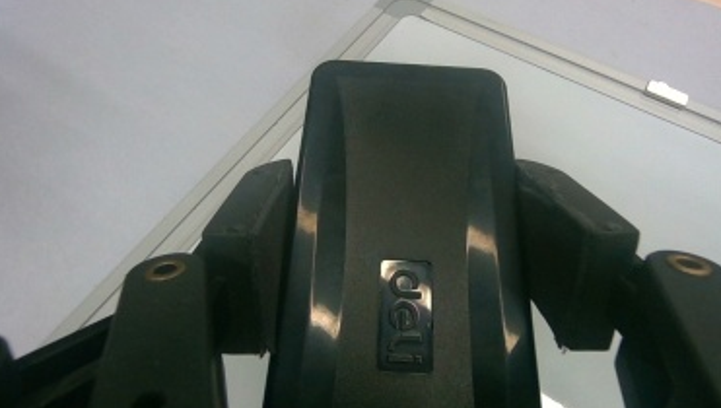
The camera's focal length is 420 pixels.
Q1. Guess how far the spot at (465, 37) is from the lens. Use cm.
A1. 21.9

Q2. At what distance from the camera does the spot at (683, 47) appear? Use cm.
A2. 22.6

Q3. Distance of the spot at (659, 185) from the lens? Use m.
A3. 0.179

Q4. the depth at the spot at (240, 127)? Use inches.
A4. 8.1

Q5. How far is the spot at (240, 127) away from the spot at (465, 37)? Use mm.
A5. 125

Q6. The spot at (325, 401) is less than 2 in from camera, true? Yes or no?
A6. No

